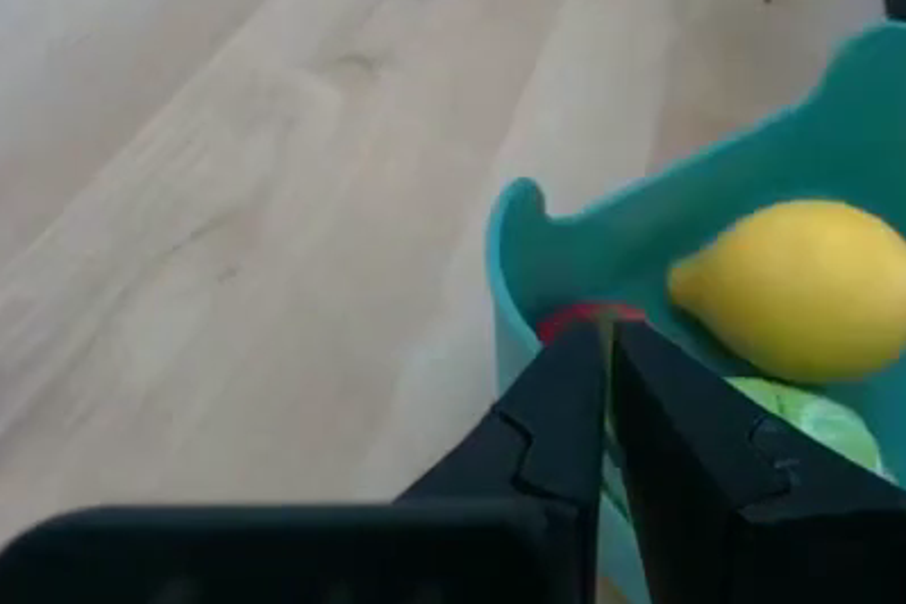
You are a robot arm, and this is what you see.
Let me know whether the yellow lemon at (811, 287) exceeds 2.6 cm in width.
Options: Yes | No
Yes
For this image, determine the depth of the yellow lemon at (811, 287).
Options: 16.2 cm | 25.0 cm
16.2 cm
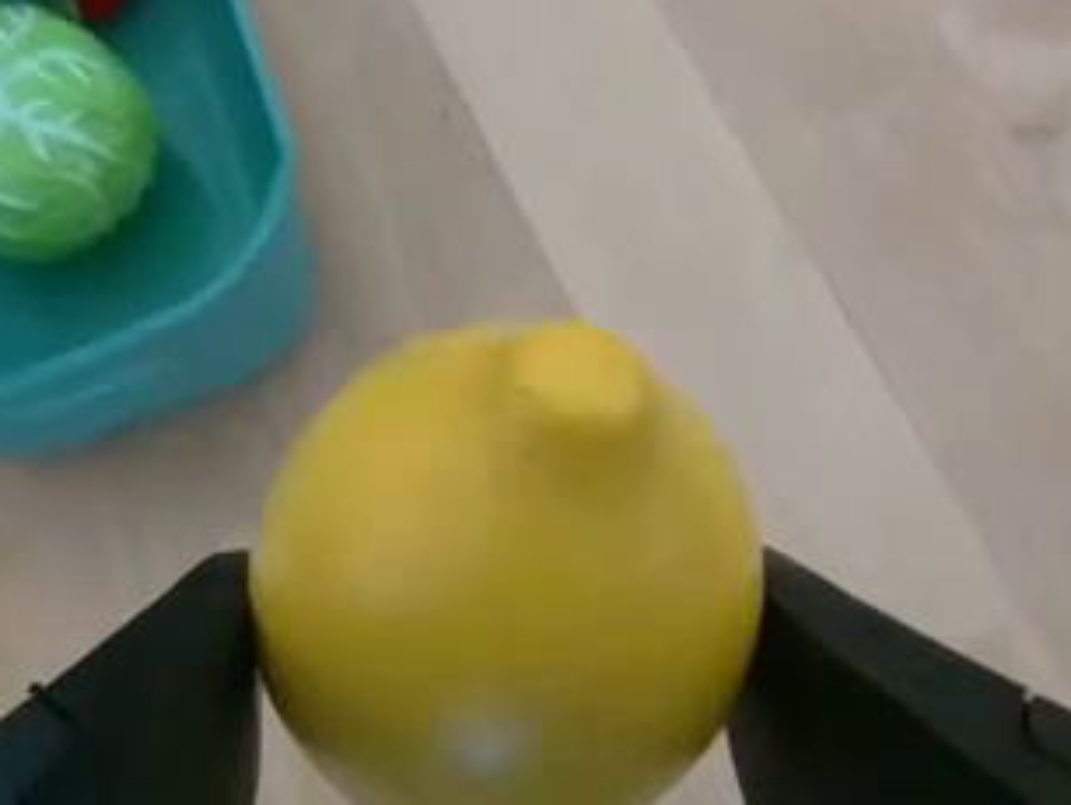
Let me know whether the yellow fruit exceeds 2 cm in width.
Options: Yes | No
Yes
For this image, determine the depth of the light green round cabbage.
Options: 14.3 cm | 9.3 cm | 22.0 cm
22.0 cm
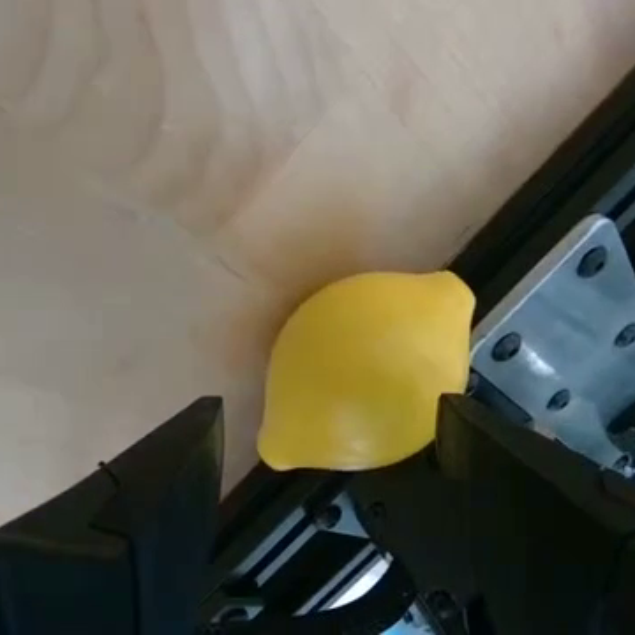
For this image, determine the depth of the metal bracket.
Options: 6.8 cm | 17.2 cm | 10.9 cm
17.2 cm
